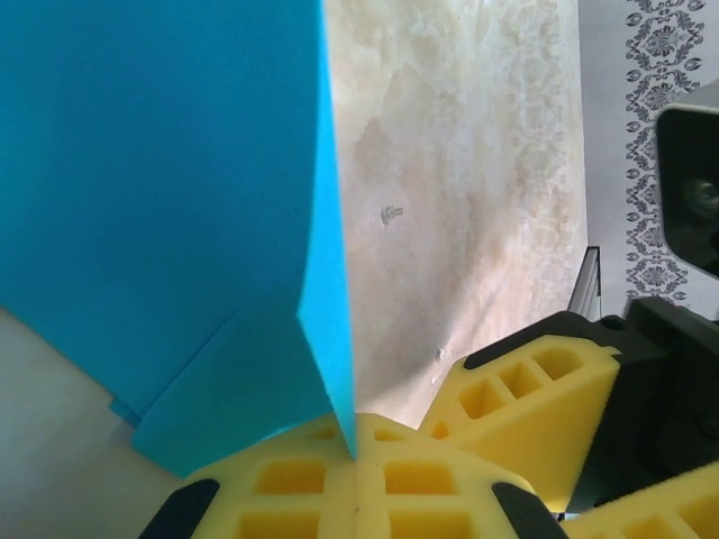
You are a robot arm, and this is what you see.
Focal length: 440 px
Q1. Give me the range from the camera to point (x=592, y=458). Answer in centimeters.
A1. 11.4 centimetres

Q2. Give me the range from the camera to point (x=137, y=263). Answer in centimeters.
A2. 7.5 centimetres

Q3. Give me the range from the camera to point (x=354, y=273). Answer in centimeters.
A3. 13.6 centimetres

